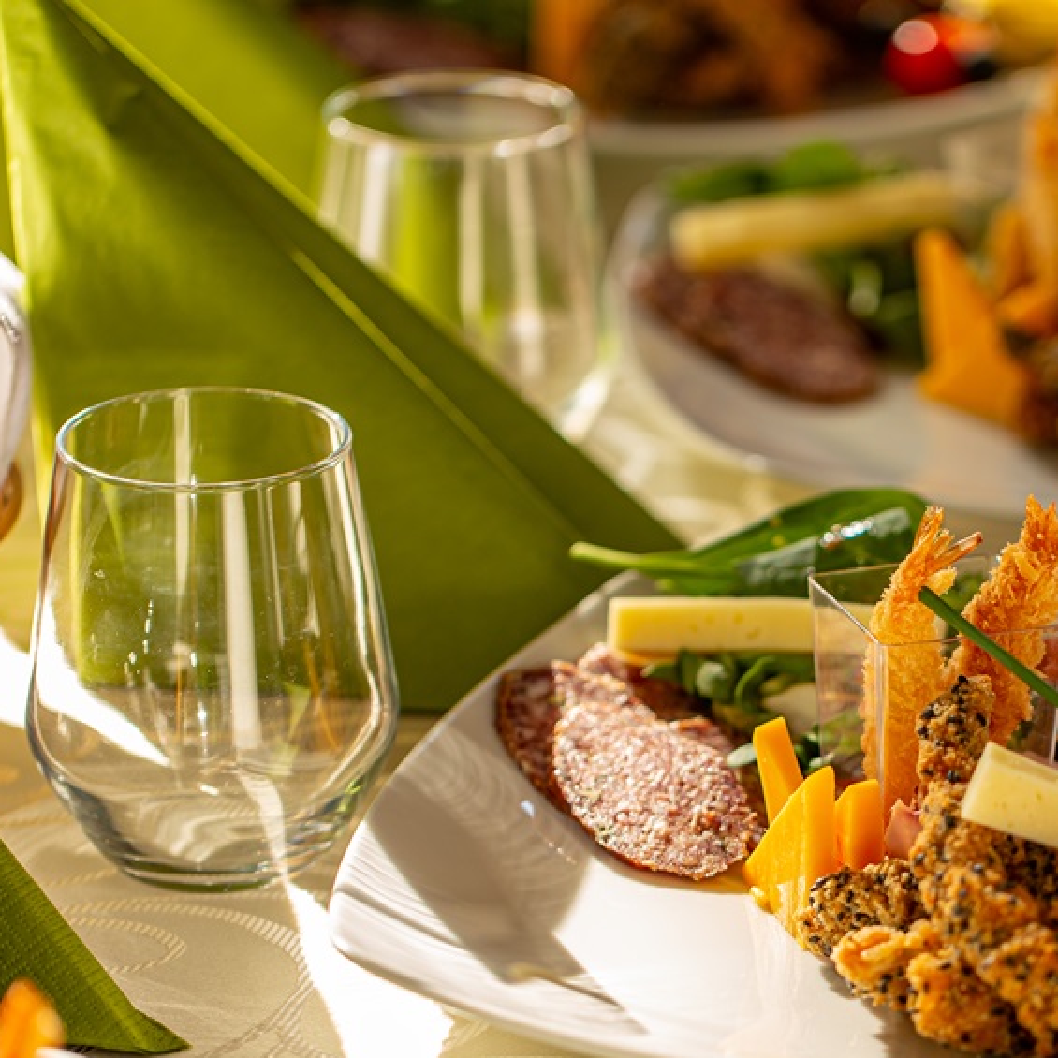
estimated 3D distance, the background white plate at (800,1025) to the stemless wine glass at (208,637) (cm) ... 15.1
the spot at (210,317) vs the background white plate at (800,1025) nearer ... background white plate at (800,1025)
camera range to the spot at (764,852) (cm) ... 78.1
depth of the stemless wine glass at (208,637) (cm) ... 75.1
measured depth of the spot at (1021,931) (cm) ... 71.5
measured depth of the spot at (888,517) (cm) ... 86.4
the spot at (210,317) distance from the spot at (888,517) (cm) ... 18.7
